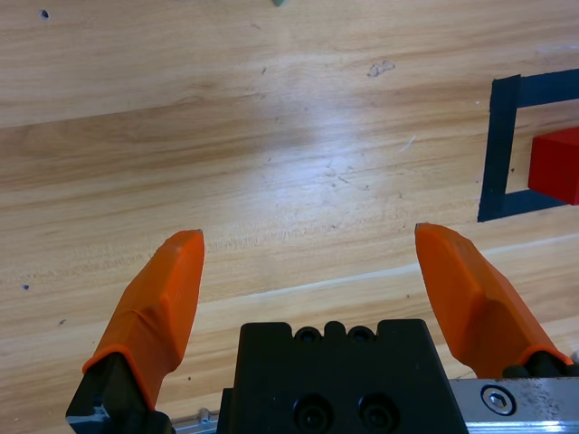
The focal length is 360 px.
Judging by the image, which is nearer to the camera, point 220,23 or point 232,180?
point 220,23

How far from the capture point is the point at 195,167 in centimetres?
22.3

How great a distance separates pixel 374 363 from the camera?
0.071m

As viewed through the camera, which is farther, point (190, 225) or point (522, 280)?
point (522, 280)

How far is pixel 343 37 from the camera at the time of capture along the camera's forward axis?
206 mm

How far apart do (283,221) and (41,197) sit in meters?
0.151

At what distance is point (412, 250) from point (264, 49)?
177 millimetres

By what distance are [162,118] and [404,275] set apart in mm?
209

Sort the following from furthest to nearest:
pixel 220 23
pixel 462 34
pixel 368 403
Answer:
pixel 462 34 > pixel 220 23 > pixel 368 403

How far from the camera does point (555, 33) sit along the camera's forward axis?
0.224 meters

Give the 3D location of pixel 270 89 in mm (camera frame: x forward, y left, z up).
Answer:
(211, 11, 78)

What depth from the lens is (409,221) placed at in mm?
262

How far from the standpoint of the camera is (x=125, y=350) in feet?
0.264

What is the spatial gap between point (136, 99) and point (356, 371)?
19.3 cm

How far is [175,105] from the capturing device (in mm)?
207

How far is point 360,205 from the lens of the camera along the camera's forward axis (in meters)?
0.251

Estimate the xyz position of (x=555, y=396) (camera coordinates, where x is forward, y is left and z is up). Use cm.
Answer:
(6.8, -5.2, -3.4)

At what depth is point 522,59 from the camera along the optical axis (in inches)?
8.96

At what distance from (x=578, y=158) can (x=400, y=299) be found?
154 millimetres

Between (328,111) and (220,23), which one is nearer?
(220,23)

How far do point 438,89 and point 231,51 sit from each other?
13.2 cm

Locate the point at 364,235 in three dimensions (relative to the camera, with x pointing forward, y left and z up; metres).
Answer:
(0.261, -0.055, -0.012)

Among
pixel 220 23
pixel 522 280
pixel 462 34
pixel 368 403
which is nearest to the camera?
pixel 368 403
